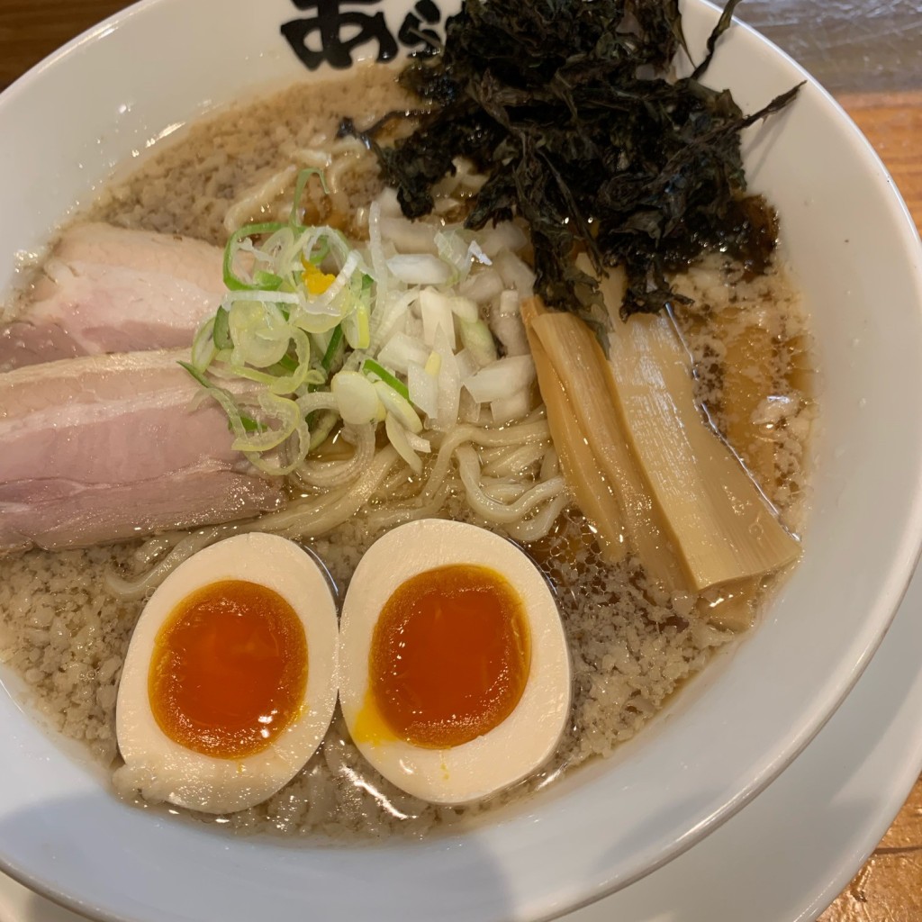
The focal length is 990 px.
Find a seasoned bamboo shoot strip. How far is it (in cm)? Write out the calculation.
Pixel: (608, 436)
Opposite edges: (549, 311), (671, 588)
Size in the image = √((671 − 549)² + (588 − 311)²) = 303 px
Real size ≈ 6.1 cm
Depth = focal length × real size ÷ size in the image = 990 × 6.1 ÷ 303 = 19.9 cm
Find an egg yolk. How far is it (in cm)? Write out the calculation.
Pixel: (450, 656)
Opposite edges: (417, 745), (483, 568)
Size in the image = √((483 − 417)² + (745 − 568)²) = 189 px
Real size ≈ 3.5 cm
Depth = focal length × real size ÷ size in the image = 990 × 3.5 ÷ 189 = 18.3 cm
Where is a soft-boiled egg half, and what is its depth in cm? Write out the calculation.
Pixel: (453, 660)
Opposite edges: (430, 519), (474, 799)
Size in the image = √((474 − 430)² + (799 − 519)²) = 283 px
Real size ≈ 5.2 cm
Depth = focal length × real size ÷ size in the image = 990 × 5.2 ÷ 283 = 18.2 cm
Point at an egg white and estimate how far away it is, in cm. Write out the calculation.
Pixel: (533, 704)
Opposite edges: (420, 522), (489, 793)
Size in the image = √((489 − 420)² + (793 − 522)²) = 280 px
Real size ≈ 5.2 cm
Depth = focal length × real size ÷ size in the image = 990 × 5.2 ÷ 280 = 18.4 cm
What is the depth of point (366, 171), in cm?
23.6
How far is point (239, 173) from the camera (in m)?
0.236
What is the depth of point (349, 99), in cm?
23.7
